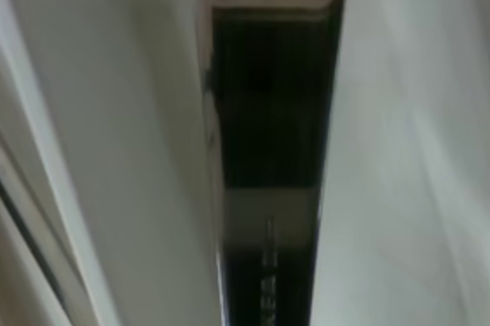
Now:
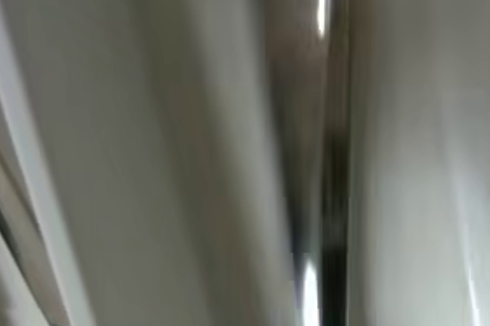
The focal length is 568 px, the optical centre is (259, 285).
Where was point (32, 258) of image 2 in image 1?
[75, 302]
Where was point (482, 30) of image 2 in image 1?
[455, 78]
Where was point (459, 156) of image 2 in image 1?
[447, 188]
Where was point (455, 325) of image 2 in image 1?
out of view
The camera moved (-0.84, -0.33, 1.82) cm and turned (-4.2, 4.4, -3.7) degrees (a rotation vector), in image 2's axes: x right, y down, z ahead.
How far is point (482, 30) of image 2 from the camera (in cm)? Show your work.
Match in image 1: (455, 78)
Lens distortion: small
Without the rotation = (455, 78) rotated by (4.2, -4.4, 3.7) degrees = (426, 47)
Shift in x = 426 - 482 = -56 px
Pixels from centre = 426 - 259 = 167 px
Depth = (focal length * move right - pixels from centre * move ahead) / shift = (568 * (-0.84) - 167 * 1.82) / (-56) = (-477.12 - 303.94) / (-56) = -781.06 / (-56) = 13.9 cm
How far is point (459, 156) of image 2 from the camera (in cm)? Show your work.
Match in image 1: (447, 188)
Lens distortion: small
Without the rotation = (447, 188) rotated by (4.2, -4.4, 3.7) degrees = (409, 158)
Shift in x = 409 - 459 = -50 px
Pixels from centre = 409 - 259 = 150 px
Depth = (focal length * move right - pixels from centre * move ahead) / shift = (568 * (-0.84) - 150 * 1.82) / (-50) = (-477.12 - 273) / (-50) = -750.12 / (-50) = 15.0 cm
